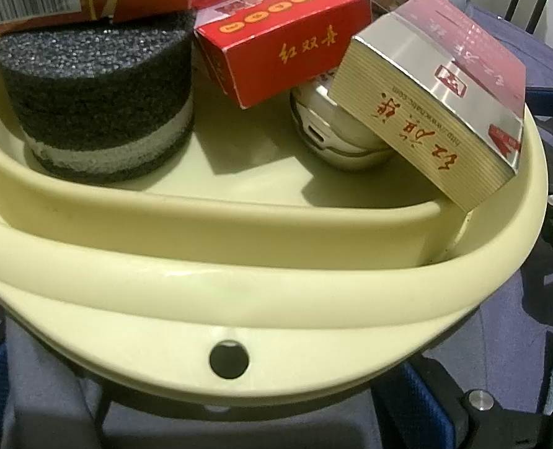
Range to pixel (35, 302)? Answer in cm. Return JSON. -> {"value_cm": 6.2}
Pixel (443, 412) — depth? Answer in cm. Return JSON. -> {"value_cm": 7.7}
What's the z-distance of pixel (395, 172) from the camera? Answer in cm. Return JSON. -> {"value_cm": 13.8}
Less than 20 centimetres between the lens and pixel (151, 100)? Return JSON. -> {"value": true}
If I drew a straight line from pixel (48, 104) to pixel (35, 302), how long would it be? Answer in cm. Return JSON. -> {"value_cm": 5.8}
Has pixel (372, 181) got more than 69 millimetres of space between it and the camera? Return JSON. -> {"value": true}
